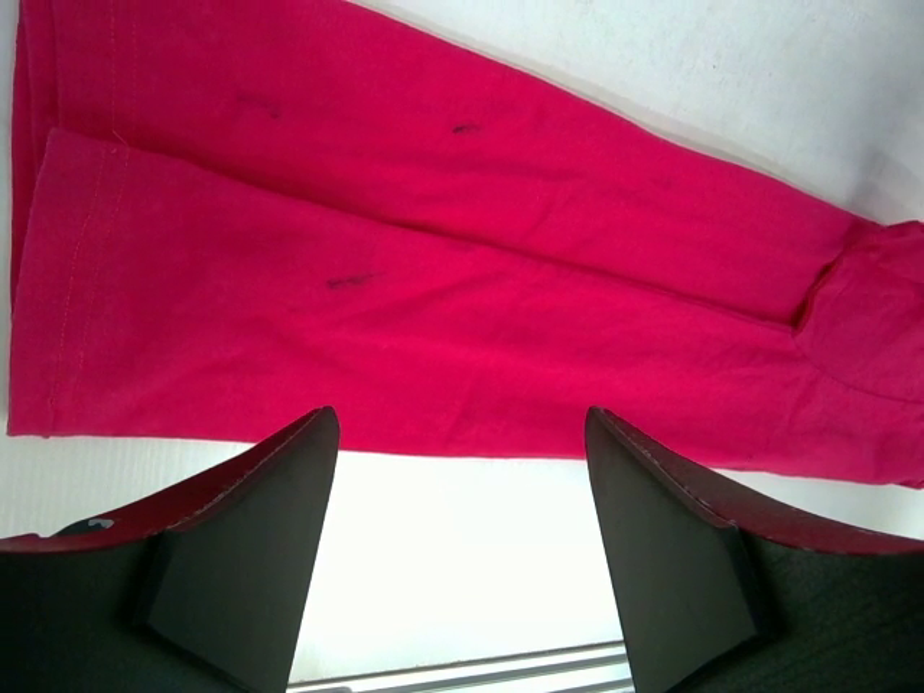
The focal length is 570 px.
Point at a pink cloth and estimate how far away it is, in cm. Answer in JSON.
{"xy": [303, 205], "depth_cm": 22.5}
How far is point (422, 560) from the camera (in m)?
0.340
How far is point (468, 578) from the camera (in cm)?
35.9
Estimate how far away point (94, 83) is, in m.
0.189
